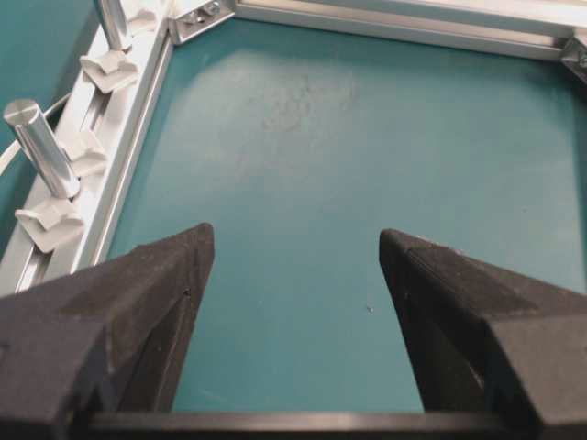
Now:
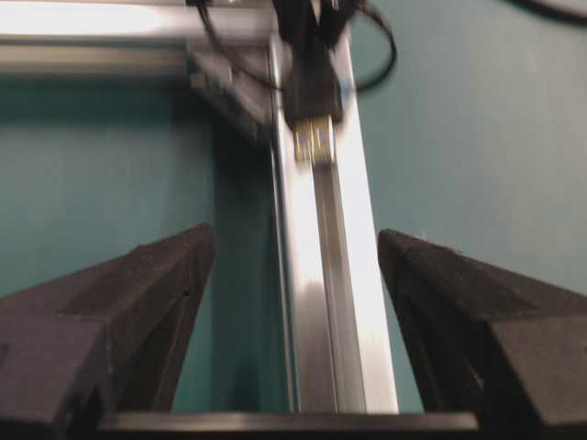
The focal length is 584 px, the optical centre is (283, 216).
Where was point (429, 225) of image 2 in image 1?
out of view
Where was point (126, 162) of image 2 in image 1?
[512, 103]
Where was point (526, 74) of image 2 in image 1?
out of view
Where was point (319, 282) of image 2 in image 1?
out of view
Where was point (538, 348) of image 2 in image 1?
on the gripper
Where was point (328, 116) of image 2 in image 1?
out of view
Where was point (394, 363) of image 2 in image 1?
out of view
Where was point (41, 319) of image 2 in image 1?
on the gripper
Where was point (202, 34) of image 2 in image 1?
out of view
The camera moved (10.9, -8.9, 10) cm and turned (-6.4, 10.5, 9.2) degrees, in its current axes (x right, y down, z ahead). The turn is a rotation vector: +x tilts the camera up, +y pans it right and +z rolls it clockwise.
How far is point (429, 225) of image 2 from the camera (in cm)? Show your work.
Match in image 1: out of view, so can't triangulate
Depth by eye ≈ 22.4 cm
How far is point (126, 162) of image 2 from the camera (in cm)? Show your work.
Match in image 1: (512, 103)
Lens distortion: small
Without the rotation = (512, 103) rotated by (6.4, -10.5, -9.2) degrees = (376, 15)
Disparity in x = 376 - 126 = 250 px
Pixels from centre = 376 - 283 = 93 px
Depth = (focal length * move right - pixels from centre * move ahead) / disparity = (584 * 10.9 - 93 * 10) / 250 = (6365.6 - 930) / 250 = 5435.6 / 250 = 21.7 cm
